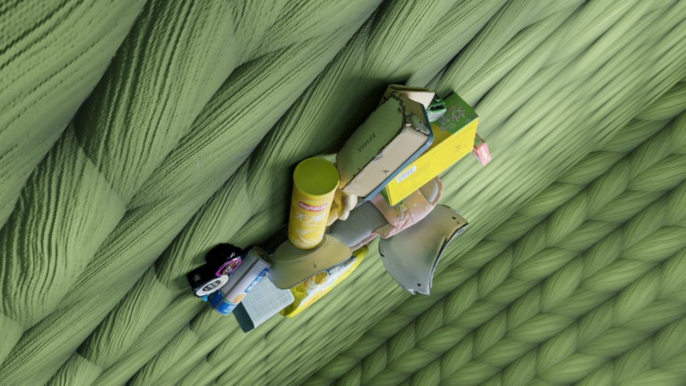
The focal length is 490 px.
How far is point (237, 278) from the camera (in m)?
0.904
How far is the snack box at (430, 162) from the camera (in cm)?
94.8
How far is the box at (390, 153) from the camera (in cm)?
75.9
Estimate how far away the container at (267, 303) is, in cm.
106.2
